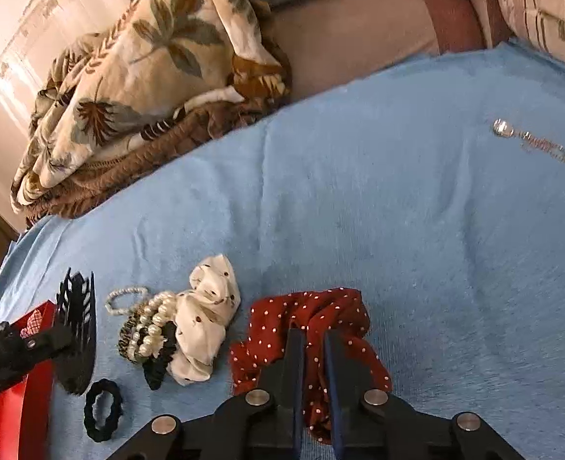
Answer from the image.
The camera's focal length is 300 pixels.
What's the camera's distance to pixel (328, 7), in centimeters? approximately 36.1 centimeters
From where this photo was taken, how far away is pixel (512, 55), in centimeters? approximately 30.5 centimeters
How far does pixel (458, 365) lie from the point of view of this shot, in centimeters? approximately 12.2 centimeters
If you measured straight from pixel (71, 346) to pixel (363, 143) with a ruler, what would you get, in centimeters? approximately 31.1 centimeters
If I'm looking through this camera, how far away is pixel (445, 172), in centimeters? approximately 21.2 centimeters
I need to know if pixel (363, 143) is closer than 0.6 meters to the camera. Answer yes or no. yes
